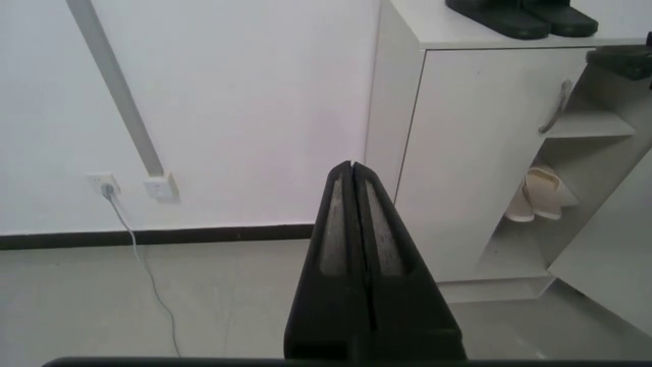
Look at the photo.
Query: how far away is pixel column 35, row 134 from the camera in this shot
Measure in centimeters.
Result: 85.5
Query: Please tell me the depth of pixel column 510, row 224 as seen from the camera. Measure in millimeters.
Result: 1094
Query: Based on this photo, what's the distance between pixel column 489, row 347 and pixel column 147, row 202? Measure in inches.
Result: 45.7
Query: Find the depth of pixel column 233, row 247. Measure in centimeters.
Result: 117.7
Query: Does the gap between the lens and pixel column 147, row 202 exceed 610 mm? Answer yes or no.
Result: Yes.
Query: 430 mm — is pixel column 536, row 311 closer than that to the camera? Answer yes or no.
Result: No.
